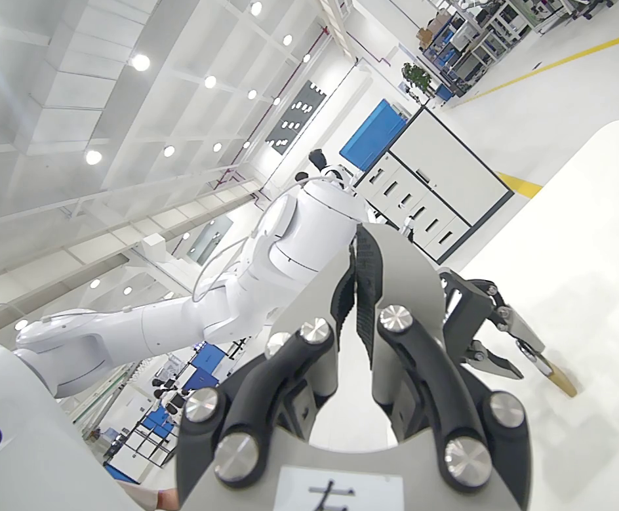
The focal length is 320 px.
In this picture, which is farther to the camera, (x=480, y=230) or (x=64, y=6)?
(x=64, y=6)

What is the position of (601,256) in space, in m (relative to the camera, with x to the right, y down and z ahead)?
(0.338, 0.002, 0.316)

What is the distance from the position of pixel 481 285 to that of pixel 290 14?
6.563 metres

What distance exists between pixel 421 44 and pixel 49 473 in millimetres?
6258

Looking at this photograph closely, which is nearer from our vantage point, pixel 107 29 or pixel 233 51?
pixel 107 29

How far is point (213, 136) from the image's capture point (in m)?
5.927

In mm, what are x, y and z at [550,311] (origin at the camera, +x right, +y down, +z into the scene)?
(288, 67, 339)

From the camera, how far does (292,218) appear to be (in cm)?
33.6

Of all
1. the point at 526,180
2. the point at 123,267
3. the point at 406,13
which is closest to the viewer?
the point at 526,180

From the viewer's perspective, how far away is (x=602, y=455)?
21.0 centimetres

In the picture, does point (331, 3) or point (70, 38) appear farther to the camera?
point (331, 3)

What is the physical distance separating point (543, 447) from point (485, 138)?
154.02 inches

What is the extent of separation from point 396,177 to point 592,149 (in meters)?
1.828

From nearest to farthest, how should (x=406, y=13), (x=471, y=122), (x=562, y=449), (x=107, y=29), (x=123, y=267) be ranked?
1. (x=562, y=449)
2. (x=107, y=29)
3. (x=471, y=122)
4. (x=406, y=13)
5. (x=123, y=267)

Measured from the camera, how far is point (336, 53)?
6.154 meters

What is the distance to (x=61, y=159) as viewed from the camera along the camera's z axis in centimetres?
371.0

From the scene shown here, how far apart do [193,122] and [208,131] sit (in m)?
0.509

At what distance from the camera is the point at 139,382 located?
16.667 ft

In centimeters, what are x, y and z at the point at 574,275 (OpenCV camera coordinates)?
(32.0, 2.5, 33.7)

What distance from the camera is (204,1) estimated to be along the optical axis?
3711mm

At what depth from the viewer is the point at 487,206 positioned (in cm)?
213.4

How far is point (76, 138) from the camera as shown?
11.962ft

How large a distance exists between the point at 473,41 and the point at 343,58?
248.1 centimetres
